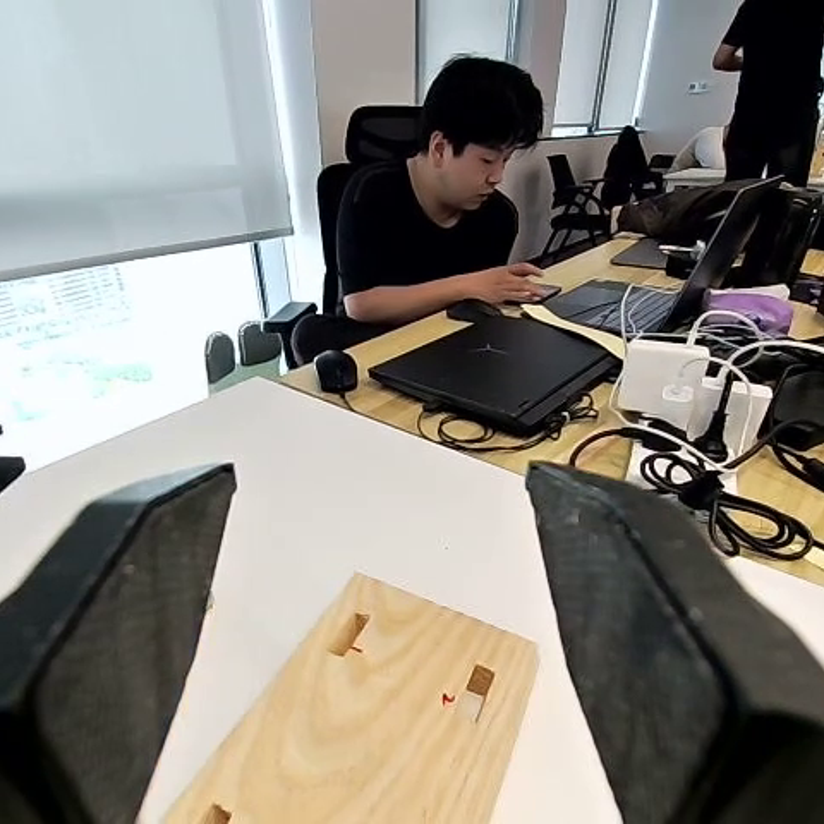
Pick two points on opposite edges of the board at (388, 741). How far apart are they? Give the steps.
Real size: about 13.0 cm
Edge pixels: (259, 697), (501, 780)
Size in the image = sqrt((501 - 259)^2 + (780 - 697)^2) = 256 px
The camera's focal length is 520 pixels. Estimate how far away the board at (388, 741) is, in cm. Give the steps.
Distance = focal length * real size / size in the image = 520 * 13.0 / 256 = 26.4 cm
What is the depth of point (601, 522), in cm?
7.2
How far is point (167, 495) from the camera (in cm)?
7.6
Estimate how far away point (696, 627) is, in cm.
5.6
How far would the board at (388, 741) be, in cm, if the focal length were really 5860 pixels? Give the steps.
Distance = focal length * real size / size in the image = 5860 * 13.0 / 256 = 297.6 cm
